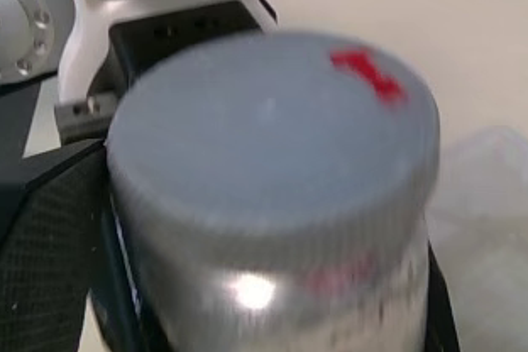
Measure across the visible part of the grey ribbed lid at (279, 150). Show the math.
Actual size ≈ 4.5 cm
Opposite edges: (109, 150), (437, 150)
Size in the image = 437 - 109 = 328 px
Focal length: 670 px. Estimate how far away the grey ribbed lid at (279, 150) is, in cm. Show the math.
Depth = focal length · actual size / size in the image = 670 · 4.5 / 328 = 9.2 cm
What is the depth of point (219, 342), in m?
0.091
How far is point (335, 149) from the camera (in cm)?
8.7
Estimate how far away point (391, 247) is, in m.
0.087
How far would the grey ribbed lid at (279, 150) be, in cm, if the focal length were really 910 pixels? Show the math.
Depth = focal length · actual size / size in the image = 910 · 4.5 / 328 = 12.5 cm
